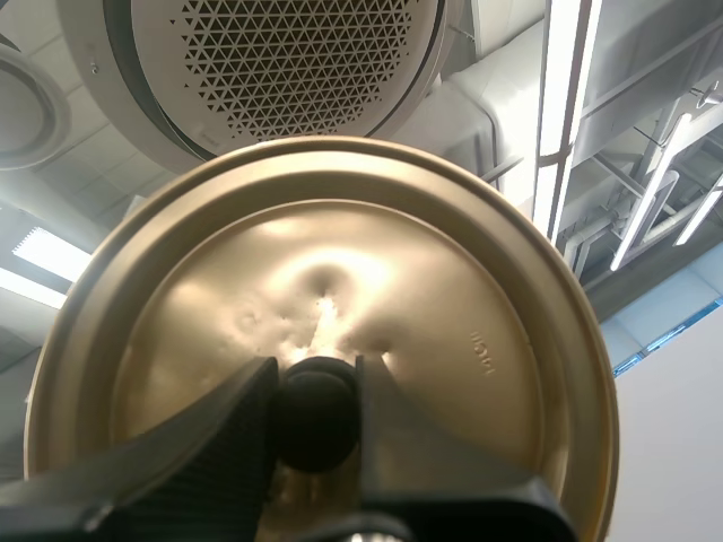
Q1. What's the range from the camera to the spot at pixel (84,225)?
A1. Around 1.90 metres.

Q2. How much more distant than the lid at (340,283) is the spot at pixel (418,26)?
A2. 0.99 metres behind.

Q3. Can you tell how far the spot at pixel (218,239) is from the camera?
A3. I'd say 0.15 metres.

